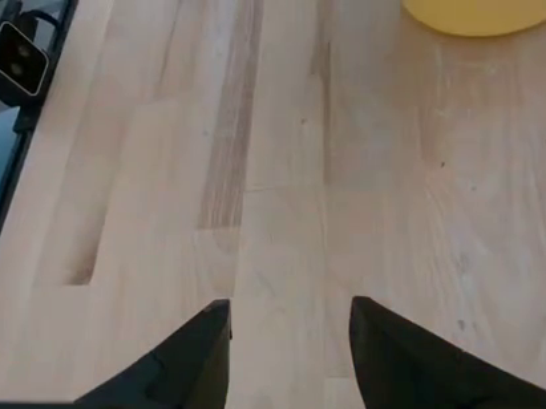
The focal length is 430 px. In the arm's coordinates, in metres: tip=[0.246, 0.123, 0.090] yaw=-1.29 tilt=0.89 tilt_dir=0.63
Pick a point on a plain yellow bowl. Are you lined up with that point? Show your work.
Plain yellow bowl: pixel (472, 25)
Going straight down, the gripper lands at: (352, 371)
Error right in the image ≈ 0.083 m
Error up in the image ≈ 0.171 m
Image right, in the arm's axes = (cos(yaw), sin(yaw)) = (cos(-1.29), sin(-1.29)) = (0.277, -0.961)
Image up, in the arm's axes = (-sin(yaw), cos(yaw)) = (0.961, 0.277)
Move = error right × image right + error up × image up = 0.083 × (0.277, -0.961) + 0.171 × (0.961, 0.277) = (0.187, -0.032) m
New position = tip + move = (0.246, 0.123) + (0.187, -0.032) = (0.433, 0.091) m
Distance to move = √(0.187² + (-0.032)²) = 0.190 m
Lined up (within 0.02 m)? 0.190 ≥ 0.02, so no
